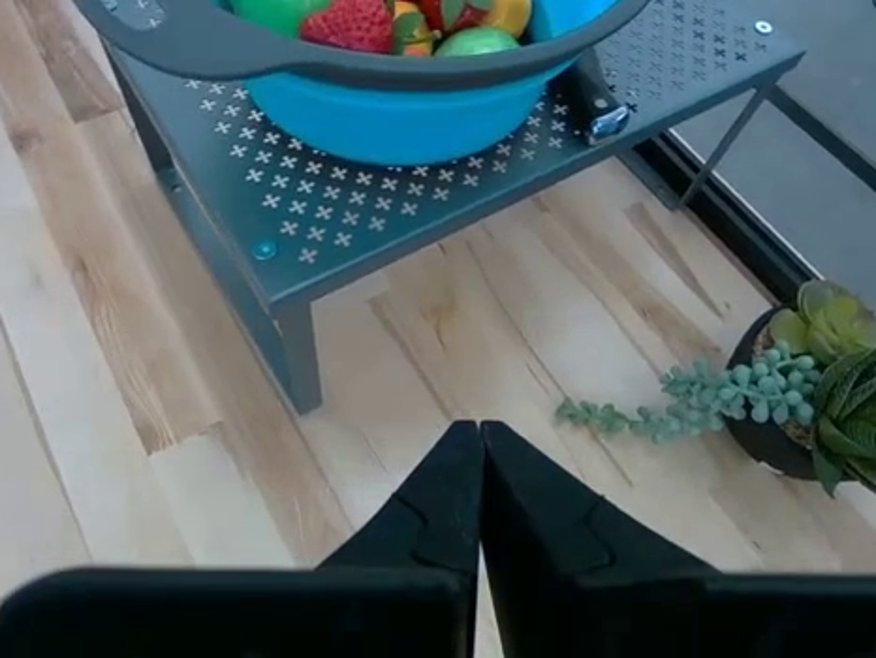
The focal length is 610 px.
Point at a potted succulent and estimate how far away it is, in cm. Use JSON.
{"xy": [824, 401], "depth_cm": 29.7}
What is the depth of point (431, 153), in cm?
24.7
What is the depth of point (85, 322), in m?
0.371
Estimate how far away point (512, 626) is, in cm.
8.0
